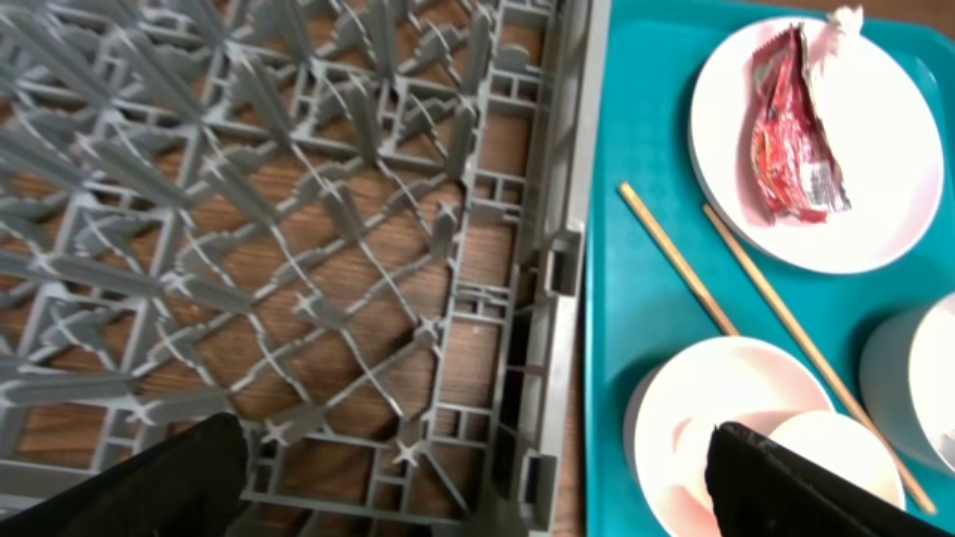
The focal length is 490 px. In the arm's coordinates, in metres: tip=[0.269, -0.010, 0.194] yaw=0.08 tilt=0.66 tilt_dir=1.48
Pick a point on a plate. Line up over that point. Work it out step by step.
Plate: pixel (867, 236)
Going straight down, the gripper lands at: (435, 390)
Offset right in the image ~ 0.298 m
Offset up in the image ~ 0.103 m
Image right, in the arm's axes = (cos(yaw), sin(yaw)) = (cos(0.08), sin(0.08)) = (0.997, 0.080)
Image up, in the arm's axes = (-sin(yaw), cos(yaw)) = (-0.080, 0.997)
Move = offset right * image right + offset up * image up = 0.298 * (0.997, 0.080) + 0.103 * (-0.080, 0.997) = (0.289, 0.127) m
Target = tip + move = (0.269, -0.010) + (0.289, 0.127) = (0.558, 0.117) m
Distance to move = sqrt(0.289**2 + 0.127**2) = 0.316 m
Already lined up (within 0.02 m)? 0.316 >= 0.02, so no
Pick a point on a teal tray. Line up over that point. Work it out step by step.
Teal tray: pixel (648, 319)
Going straight down, the gripper lands at: (435, 390)
Offset right in the image ~ 0.136 m
Offset up in the image ~ 0.043 m
Image right, in the arm's axes = (cos(yaw), sin(yaw)) = (cos(0.08), sin(0.08)) = (0.997, 0.080)
Image up, in the arm's axes = (-sin(yaw), cos(yaw)) = (-0.080, 0.997)
Move = offset right * image right + offset up * image up = 0.136 * (0.997, 0.080) + 0.043 * (-0.080, 0.997) = (0.132, 0.054) m
Target = tip + move = (0.269, -0.010) + (0.132, 0.054) = (0.401, 0.044) m
Distance to move = sqrt(0.132**2 + 0.054**2) = 0.143 m
Already lined up (within 0.02 m)? 0.143 >= 0.02, so no
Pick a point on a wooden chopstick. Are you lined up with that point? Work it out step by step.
Wooden chopstick: pixel (770, 296)
Going straight down, the gripper lands at: (435, 390)
Offset right in the image ~ 0.221 m
Offset up in the image ~ 0.061 m
Image right, in the arm's axes = (cos(yaw), sin(yaw)) = (cos(0.08), sin(0.08)) = (0.997, 0.080)
Image up, in the arm's axes = (-sin(yaw), cos(yaw)) = (-0.080, 0.997)
Move = offset right * image right + offset up * image up = 0.221 * (0.997, 0.080) + 0.061 * (-0.080, 0.997) = (0.215, 0.078) m
Target = tip + move = (0.269, -0.010) + (0.215, 0.078) = (0.484, 0.068) m
Distance to move = sqrt(0.215**2 + 0.078**2) = 0.229 m
Lined up (within 0.02 m)? 0.229 >= 0.02, so no
